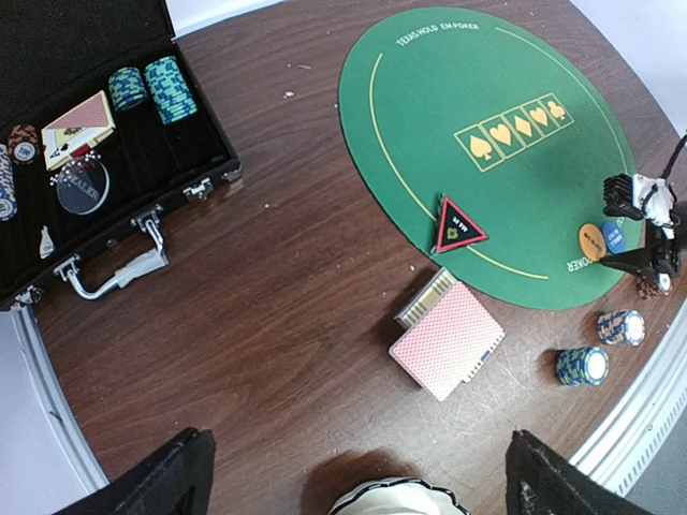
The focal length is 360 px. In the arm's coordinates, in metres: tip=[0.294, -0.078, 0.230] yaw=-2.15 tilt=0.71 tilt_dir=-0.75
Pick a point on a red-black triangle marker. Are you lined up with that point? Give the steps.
Red-black triangle marker: pixel (456, 233)
Spot straight below the gripper: (320, 395)
Offset right in the picture ≈ 0.131 m
Offset up in the picture ≈ 0.155 m
Picture right, in the arm's axes = (cos(yaw), sin(yaw)) = (cos(-2.15), sin(-2.15)) = (-0.547, -0.837)
Picture up, in the arm's axes = (-sin(yaw), cos(yaw)) = (0.837, -0.547)
Move = offset right × picture right + offset up × picture up = 0.131 × (-0.547, -0.837) + 0.155 × (0.837, -0.547) = (0.058, -0.194) m
New position = tip + move = (0.294, -0.078) + (0.058, -0.194) = (0.352, -0.272) m
Length of the move = √(0.058² + (-0.194)²) = 0.202 m
Lined up (within 0.02 m)? 0.202 ≥ 0.02, so no
